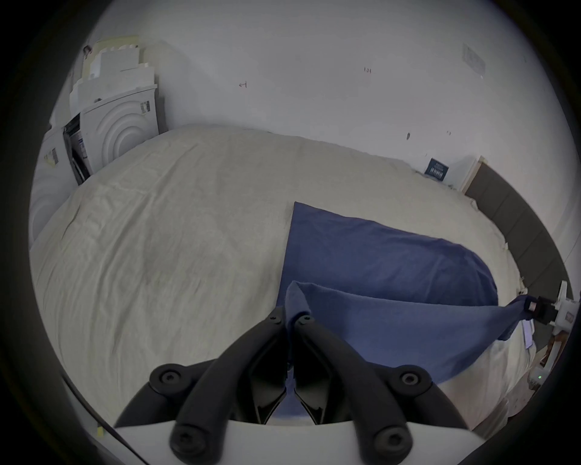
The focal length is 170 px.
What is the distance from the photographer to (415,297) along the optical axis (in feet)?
0.776

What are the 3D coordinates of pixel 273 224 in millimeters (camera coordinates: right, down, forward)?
(-32, -16, 312)

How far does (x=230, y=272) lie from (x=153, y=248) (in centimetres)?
15.2

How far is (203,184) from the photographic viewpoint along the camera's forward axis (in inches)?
14.61

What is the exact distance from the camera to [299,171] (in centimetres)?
47.6

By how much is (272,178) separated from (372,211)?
0.867 ft

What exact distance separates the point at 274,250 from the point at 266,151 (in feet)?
1.441

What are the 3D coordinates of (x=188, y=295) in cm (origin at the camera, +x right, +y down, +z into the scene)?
(-14.1, 8.5, 20.0)

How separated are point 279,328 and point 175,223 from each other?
0.297 m

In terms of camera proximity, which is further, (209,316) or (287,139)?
(287,139)

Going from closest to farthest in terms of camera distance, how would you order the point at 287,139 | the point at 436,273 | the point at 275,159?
the point at 436,273 → the point at 275,159 → the point at 287,139

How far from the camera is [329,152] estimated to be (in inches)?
26.11

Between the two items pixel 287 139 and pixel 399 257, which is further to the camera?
pixel 287 139

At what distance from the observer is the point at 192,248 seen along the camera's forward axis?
0.251 meters

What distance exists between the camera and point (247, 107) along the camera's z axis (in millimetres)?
800

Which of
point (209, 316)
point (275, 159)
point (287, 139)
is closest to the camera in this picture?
point (209, 316)

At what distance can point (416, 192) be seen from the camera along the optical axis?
21.42 inches

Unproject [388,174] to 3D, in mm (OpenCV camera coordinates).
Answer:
(397, -238, 603)

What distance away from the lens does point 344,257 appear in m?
0.280

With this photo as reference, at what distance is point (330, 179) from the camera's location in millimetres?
469

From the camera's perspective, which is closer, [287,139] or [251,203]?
[251,203]

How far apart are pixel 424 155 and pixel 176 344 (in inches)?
52.19

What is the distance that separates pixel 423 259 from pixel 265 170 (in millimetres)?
455
